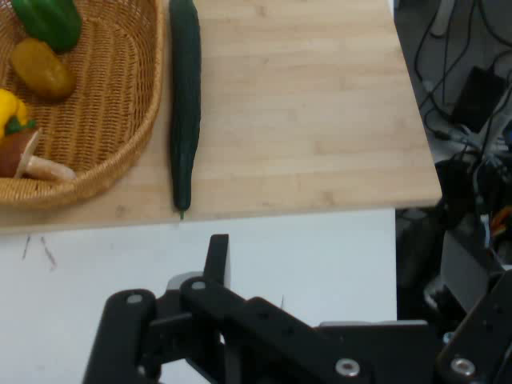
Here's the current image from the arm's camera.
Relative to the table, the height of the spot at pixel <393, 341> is 39.0 cm.
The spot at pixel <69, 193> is 6.4 cm above the table.
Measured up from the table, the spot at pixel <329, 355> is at 40.3 cm.
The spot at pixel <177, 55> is 3.6 cm above the table.
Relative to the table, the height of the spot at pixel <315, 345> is 40.0 cm.
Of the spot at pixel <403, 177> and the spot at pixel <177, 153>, the spot at pixel <403, 177> is lower.
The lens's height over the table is 50.3 cm.
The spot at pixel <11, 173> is 6.7 cm above the table.
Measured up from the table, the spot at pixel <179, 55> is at 3.7 cm.
